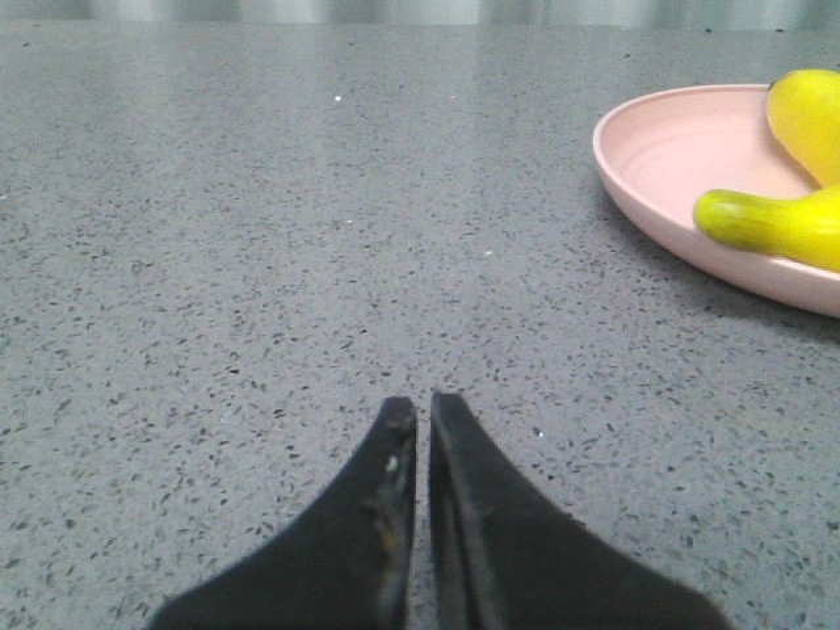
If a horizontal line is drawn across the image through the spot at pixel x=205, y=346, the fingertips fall below it.
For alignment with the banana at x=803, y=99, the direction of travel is right.
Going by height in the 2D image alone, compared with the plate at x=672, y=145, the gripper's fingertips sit lower.
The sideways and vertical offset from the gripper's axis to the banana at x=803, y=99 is 177 mm to the right and 48 mm up.
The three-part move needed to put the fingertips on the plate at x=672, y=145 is 131 mm to the right, 25 mm up and 234 mm forward.
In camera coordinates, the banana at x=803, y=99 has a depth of 297 mm.
